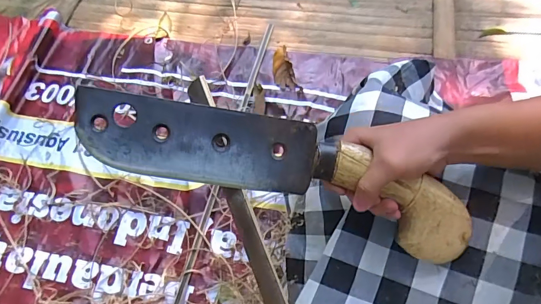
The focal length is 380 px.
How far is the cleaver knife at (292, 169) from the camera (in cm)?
35.7
